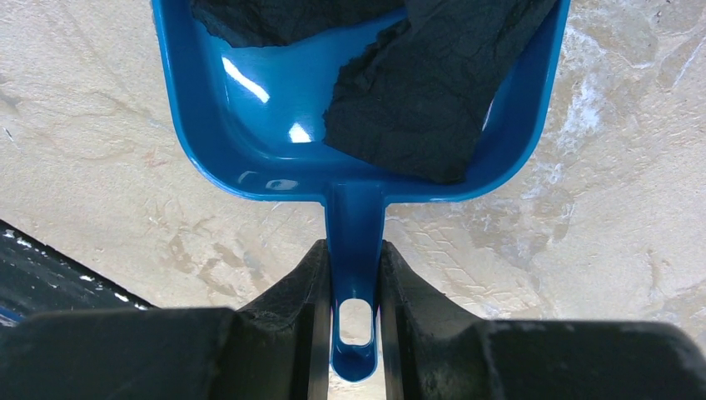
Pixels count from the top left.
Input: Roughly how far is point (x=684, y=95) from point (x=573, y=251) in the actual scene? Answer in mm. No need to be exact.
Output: 84 mm
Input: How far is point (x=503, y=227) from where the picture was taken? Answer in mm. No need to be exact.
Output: 180 mm
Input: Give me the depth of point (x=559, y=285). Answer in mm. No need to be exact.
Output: 203 mm
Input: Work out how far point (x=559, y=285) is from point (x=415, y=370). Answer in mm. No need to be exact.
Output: 172 mm
